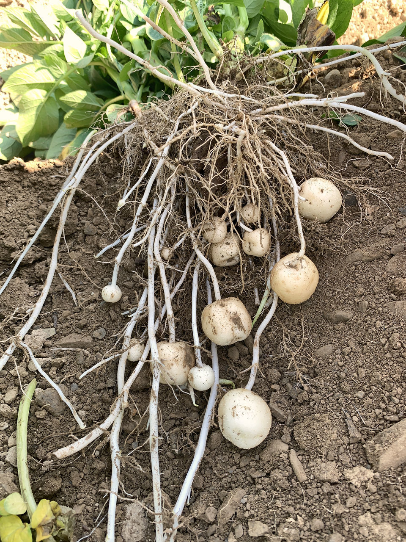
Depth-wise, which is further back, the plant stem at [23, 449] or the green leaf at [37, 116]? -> green leaf
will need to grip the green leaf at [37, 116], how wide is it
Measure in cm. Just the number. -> 4.7
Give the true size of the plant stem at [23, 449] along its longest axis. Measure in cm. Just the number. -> 10.3
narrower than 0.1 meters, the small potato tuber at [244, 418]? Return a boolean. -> true
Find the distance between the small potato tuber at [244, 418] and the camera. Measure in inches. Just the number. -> 15.5
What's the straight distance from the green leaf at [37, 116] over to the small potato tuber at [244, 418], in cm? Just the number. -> 41.6
